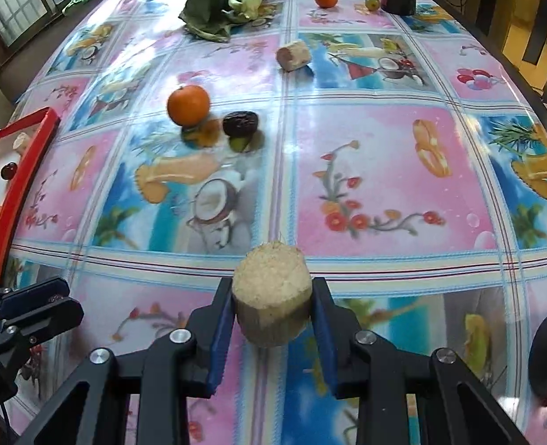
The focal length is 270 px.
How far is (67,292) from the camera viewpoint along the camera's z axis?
0.465 ft

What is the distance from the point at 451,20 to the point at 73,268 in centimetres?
53.7

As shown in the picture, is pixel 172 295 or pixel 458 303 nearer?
pixel 458 303

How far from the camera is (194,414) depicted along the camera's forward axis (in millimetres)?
113

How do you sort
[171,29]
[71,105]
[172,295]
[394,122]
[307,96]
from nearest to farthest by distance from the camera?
[172,295]
[394,122]
[307,96]
[71,105]
[171,29]

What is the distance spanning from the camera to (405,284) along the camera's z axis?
0.421 feet

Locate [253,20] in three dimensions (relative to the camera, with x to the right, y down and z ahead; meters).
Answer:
(-0.027, -0.281, 0.303)

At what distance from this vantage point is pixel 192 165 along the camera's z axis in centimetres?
18.8

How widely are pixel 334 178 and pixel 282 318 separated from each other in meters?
0.097

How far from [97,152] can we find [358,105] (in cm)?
24.0

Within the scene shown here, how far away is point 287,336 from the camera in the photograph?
10.9 cm

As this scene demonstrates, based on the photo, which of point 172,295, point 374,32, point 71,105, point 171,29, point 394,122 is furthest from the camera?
point 171,29

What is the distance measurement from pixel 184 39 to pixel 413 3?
1.116 ft

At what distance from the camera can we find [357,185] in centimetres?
16.0

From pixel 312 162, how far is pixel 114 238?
0.147 meters

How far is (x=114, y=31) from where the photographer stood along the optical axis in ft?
1.084

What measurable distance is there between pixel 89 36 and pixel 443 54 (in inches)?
21.86

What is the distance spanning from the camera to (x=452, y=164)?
15.5 centimetres

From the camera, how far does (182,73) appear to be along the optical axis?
0.833ft

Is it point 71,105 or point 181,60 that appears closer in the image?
point 181,60

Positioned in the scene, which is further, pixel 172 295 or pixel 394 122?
pixel 394 122

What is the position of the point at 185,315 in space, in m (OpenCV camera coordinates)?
(-0.048, 0.052, 0.139)

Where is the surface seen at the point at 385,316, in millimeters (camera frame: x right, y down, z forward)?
(57, 48, 123)
